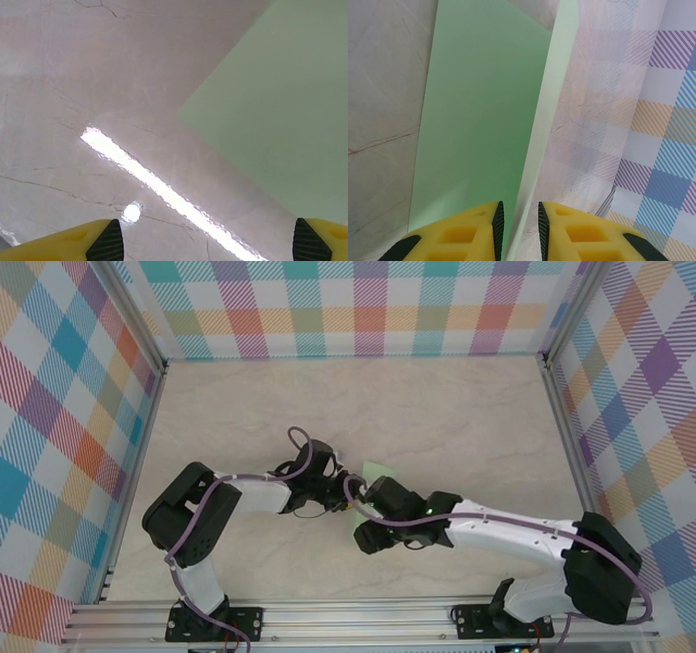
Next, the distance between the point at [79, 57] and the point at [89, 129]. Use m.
0.042 meters.

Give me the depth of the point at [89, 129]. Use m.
0.189 meters.

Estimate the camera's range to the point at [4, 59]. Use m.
0.205 meters.

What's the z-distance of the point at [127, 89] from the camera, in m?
0.180 meters.

